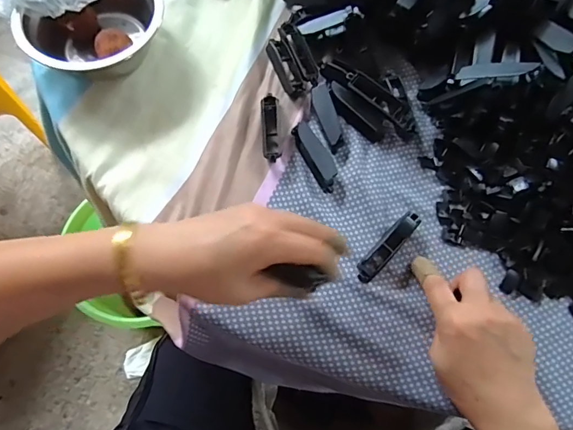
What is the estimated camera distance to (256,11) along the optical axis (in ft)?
1.558

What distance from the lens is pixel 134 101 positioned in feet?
1.448

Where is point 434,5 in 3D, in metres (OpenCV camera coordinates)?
(0.142, -0.201, 0.424)

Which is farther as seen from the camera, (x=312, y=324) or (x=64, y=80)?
(x=64, y=80)

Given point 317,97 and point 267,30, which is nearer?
point 317,97

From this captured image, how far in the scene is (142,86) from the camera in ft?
1.467

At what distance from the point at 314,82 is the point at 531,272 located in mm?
268

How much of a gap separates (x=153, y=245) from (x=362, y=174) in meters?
0.217

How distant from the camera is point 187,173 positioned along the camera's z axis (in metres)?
0.407

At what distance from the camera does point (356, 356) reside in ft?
1.142

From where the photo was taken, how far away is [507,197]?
1.286 ft

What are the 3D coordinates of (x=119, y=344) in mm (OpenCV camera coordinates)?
(-431, 334, 1110)

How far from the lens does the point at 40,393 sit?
1.064m

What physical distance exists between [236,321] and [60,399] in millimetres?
949

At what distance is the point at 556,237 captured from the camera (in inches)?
14.66

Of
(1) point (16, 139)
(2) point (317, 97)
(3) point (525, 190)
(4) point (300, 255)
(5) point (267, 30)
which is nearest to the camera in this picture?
(4) point (300, 255)

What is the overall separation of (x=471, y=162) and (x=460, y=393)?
0.208 m

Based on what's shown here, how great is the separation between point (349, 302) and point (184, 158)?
203mm

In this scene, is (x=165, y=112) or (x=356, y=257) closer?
(x=356, y=257)

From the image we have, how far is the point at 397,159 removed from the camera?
0.419 metres

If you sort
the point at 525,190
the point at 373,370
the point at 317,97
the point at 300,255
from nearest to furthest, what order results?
the point at 300,255 → the point at 373,370 → the point at 525,190 → the point at 317,97

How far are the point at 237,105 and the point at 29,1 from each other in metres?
0.213

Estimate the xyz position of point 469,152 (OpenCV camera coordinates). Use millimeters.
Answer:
(172, -58, 408)
